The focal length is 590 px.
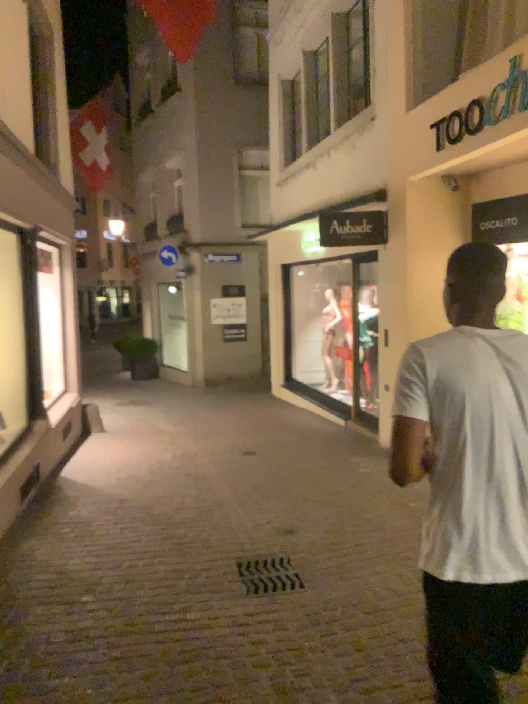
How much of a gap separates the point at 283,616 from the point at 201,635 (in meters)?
0.46

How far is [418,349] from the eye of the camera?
5.12ft

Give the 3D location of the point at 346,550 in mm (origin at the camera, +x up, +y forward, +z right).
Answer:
(-1363, 3924, 554)

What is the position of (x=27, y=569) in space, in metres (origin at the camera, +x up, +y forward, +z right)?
(-1.40, 3.69, -1.47)

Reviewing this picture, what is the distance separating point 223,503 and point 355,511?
1.08 m

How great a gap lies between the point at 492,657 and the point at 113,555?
2774 millimetres

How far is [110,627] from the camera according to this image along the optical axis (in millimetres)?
3010

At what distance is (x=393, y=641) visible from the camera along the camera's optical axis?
2836 mm

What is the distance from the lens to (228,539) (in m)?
4.18

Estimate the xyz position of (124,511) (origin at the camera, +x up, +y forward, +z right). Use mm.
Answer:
(-1333, 4723, -1109)

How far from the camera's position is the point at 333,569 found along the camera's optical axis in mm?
3652

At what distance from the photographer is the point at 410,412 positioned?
5.11 ft

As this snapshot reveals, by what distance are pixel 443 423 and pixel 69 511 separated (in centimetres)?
394

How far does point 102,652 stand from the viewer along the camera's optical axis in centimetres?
279

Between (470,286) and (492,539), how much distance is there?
0.66 meters

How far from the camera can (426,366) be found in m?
1.53

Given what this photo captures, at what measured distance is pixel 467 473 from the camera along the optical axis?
59.2 inches
